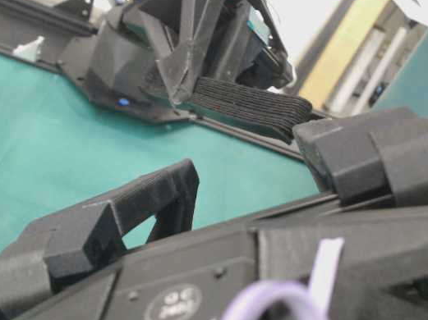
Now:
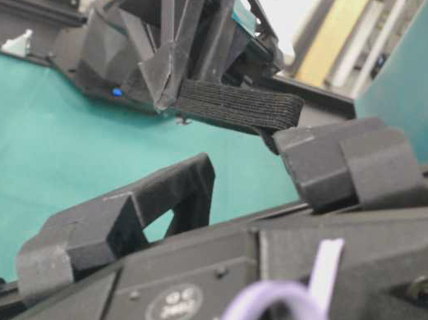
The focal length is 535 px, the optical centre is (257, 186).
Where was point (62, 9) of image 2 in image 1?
[74, 19]
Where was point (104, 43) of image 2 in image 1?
[113, 54]
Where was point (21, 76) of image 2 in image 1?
[30, 81]
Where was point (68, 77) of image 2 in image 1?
[76, 84]
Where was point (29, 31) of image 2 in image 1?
[41, 38]
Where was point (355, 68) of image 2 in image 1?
[353, 95]
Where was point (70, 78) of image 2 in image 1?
[77, 85]
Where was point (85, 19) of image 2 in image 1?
[95, 30]
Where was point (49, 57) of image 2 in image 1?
[59, 64]
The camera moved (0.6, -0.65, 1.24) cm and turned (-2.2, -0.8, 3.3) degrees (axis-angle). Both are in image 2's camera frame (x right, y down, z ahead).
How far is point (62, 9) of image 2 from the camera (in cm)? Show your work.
Same point in image 1: (74, 19)
Lens distortion: small
Without the rotation = (74, 19) rotated by (2.2, 0.8, -3.3) degrees = (70, 8)
Parallax in x = 70 - 62 = 8 px, too small to triangulate
Estimated depth ≈ 79.5 cm
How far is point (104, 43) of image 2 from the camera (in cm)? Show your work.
Same point in image 1: (113, 54)
Lens distortion: small
Without the rotation = (113, 54) rotated by (2.2, 0.8, -3.3) degrees = (112, 41)
Parallax in x = 112 - 104 = 8 px, too small to triangulate
Estimated depth ≈ 67.3 cm
